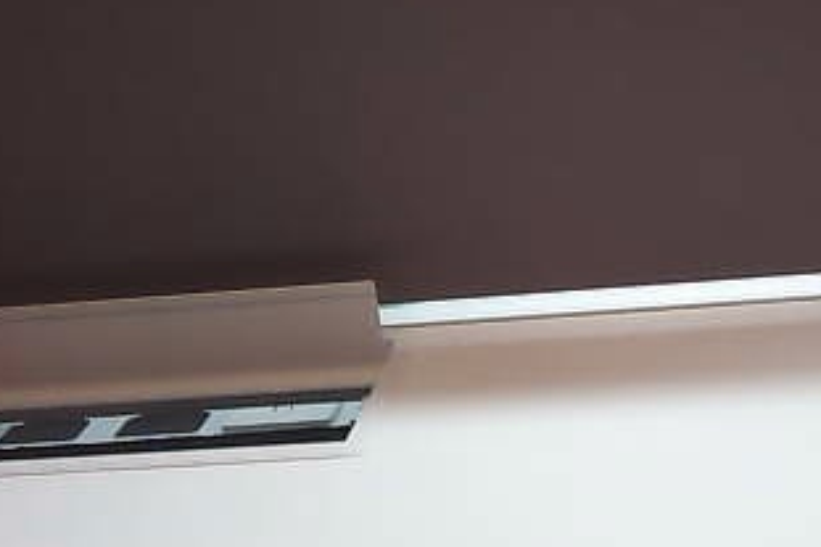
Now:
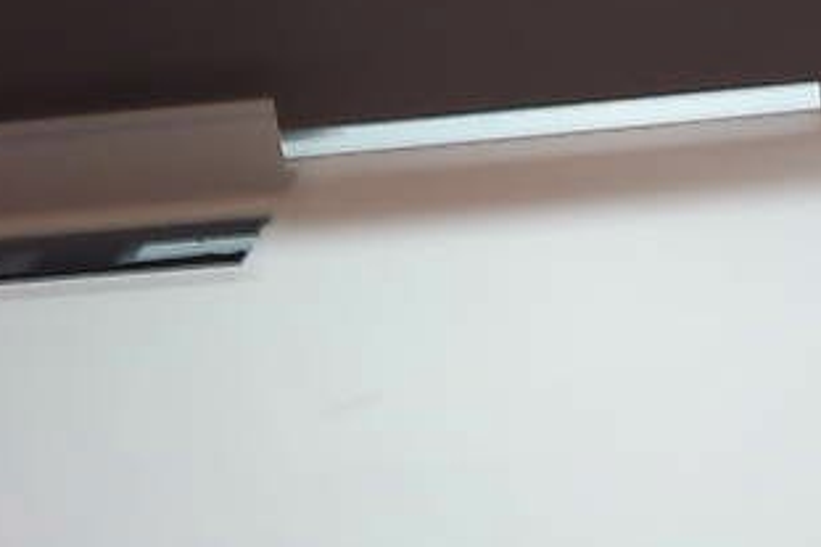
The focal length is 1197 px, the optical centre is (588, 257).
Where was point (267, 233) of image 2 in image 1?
[370, 409]
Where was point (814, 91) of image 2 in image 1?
out of view
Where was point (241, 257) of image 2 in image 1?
[346, 434]
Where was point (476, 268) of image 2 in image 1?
[559, 453]
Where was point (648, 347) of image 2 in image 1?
[717, 545]
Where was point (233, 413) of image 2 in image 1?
out of view
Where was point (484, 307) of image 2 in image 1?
[567, 496]
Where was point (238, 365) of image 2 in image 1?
out of view
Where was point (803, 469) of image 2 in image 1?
out of view
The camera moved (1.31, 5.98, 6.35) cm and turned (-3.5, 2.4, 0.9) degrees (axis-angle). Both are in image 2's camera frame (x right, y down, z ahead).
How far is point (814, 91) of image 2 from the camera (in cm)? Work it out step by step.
In image 1: out of view, so can't triangulate
Estimated depth ~ 72.4 cm
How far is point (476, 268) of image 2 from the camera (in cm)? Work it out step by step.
In image 1: (559, 453)
Lens distortion: small
With the camera's turn undone = (559, 453) rotated by (3.5, -2.4, -0.9) degrees = (512, 380)
Shift in y = 380 - 268 = 112 px
Pixels from centre = 380 - 257 = 123 px
Depth = (focal length * move down - pixels from centre * move ahead) / shift = (1197 * 5.98 - 123 * 6.35) / 112 = (7158.06 - 781.05) / 112 = 6377.01 / 112 = 56.9 cm
